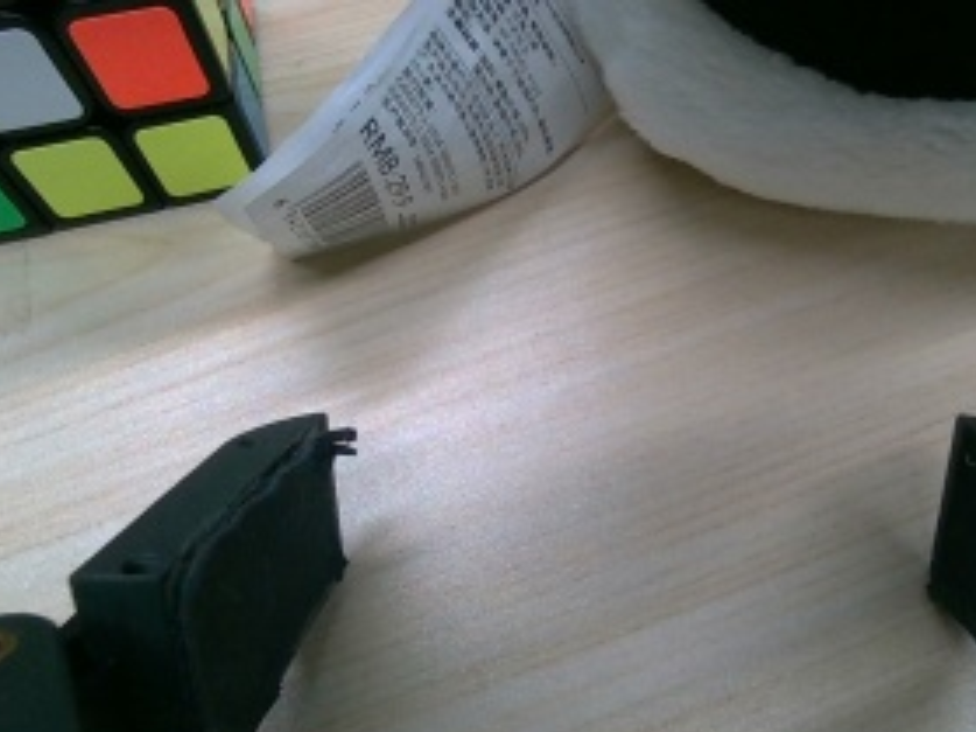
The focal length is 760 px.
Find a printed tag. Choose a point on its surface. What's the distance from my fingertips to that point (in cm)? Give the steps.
Where the fingertips would meet: pixel (634, 471), depth ≈ 11.4 cm
Printed tag: pixel (425, 113), depth ≈ 11.3 cm
Forward = object depth - fingertip depth = 11.3 - 11.4 = -0.1 cm
Right of the fingertips ≈ -3.1 cm
Down from the fingertips ≈ -5.3 cm
Distance = sqrt(forward^2 + right^2 + down^2) = sqrt((-0.1)^2 + (-3.1)^2 + (-5.3)^2) = 6.1 cm
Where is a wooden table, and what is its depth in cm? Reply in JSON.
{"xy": [617, 436], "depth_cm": 11.5}
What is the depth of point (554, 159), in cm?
13.6
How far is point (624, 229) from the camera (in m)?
0.134
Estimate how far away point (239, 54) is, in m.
0.131
